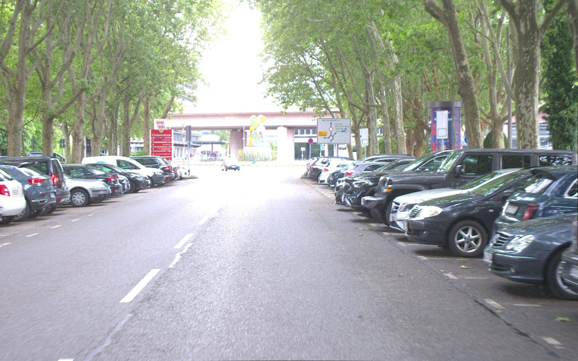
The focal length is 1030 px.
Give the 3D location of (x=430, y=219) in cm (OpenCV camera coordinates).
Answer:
(230, 68, 1648)

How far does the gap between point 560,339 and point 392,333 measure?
1492 mm

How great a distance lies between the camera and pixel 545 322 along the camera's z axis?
1005cm

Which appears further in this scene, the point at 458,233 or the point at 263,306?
the point at 458,233

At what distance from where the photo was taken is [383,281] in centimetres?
1341

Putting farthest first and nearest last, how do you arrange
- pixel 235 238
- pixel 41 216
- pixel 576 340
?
pixel 41 216
pixel 235 238
pixel 576 340

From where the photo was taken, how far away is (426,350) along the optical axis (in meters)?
8.61

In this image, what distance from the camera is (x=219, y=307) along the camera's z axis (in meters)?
10.8

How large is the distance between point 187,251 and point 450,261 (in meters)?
4.28

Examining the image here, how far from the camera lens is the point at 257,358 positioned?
8.10 metres

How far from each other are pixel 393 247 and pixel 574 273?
26.9 feet

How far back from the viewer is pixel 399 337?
9.22 metres

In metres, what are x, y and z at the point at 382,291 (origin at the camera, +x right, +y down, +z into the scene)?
(1.12, 1.35, 12.20)

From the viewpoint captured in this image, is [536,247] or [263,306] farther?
[536,247]

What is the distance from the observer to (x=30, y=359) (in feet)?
26.4

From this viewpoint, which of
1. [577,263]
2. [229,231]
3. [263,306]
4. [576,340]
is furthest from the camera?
[229,231]

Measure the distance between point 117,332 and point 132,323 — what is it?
60 cm

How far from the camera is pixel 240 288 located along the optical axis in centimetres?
1227

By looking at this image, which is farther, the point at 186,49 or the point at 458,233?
the point at 186,49

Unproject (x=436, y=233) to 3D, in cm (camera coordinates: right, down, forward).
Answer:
(238, 89, 1638)

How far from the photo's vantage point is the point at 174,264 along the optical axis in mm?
14908

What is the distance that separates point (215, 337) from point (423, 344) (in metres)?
1.82

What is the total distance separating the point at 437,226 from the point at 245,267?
356cm
